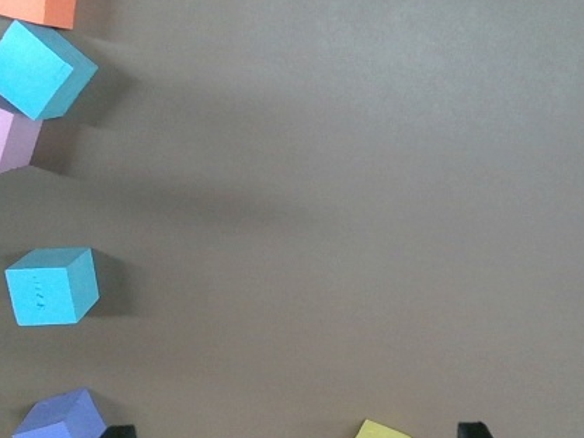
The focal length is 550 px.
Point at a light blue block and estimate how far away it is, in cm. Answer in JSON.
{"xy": [37, 70], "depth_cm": 46.1}
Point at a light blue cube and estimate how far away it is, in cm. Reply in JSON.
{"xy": [52, 282], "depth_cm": 51.6}
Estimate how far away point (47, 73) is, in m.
0.46
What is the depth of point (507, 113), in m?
0.55
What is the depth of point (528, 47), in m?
0.53
